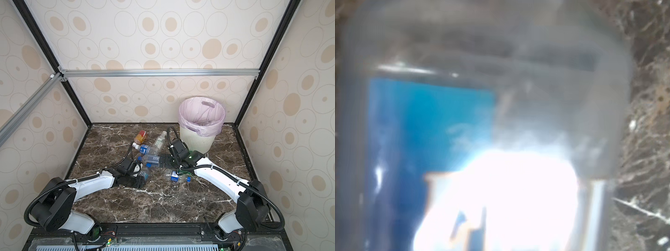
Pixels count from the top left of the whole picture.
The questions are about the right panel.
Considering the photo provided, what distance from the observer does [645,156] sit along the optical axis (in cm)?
13.7

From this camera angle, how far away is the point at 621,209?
0.133 meters

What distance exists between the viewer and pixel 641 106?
0.446 feet

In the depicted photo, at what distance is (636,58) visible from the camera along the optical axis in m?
0.134

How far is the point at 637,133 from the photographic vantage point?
13.5 cm

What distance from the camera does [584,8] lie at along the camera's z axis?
0.402ft
